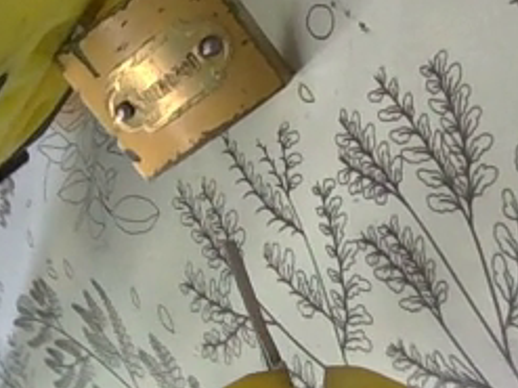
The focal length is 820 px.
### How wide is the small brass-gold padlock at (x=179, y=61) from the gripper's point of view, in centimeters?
Around 2.9 cm.

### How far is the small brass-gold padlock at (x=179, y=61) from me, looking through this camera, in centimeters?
Around 12.6 cm.

